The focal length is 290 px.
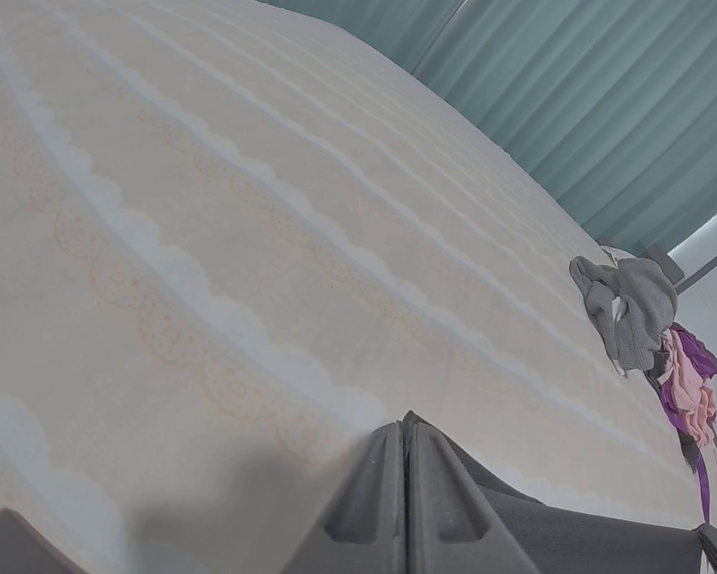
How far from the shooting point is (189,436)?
0.075 metres

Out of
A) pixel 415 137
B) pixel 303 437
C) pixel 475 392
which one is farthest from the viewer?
pixel 415 137

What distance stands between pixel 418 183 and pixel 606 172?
1.455 m

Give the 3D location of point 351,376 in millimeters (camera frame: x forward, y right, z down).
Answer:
(112, -3, 35)

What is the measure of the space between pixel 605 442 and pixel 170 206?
1.068 feet

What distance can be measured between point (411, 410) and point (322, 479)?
1.87 inches

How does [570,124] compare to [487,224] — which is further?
[570,124]

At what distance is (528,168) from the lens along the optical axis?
4.002 ft

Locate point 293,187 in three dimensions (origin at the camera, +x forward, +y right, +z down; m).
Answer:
(0.164, -0.039, -0.058)

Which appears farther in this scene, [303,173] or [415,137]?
[415,137]

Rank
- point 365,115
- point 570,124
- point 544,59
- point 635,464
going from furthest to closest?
point 570,124, point 544,59, point 365,115, point 635,464

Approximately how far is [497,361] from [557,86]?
1474 millimetres

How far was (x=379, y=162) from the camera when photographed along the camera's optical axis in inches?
9.55

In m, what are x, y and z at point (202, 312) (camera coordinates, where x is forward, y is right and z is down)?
(0.099, -0.056, 0.009)

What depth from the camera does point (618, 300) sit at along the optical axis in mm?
305

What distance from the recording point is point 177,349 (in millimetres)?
88

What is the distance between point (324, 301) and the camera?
0.417ft

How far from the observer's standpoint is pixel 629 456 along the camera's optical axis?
0.167 metres

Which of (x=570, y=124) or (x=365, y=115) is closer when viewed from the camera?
(x=365, y=115)

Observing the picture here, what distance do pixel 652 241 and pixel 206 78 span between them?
1.930 m

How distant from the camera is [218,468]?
73mm

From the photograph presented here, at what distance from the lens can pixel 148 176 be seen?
118mm

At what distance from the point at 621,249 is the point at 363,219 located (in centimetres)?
176.5
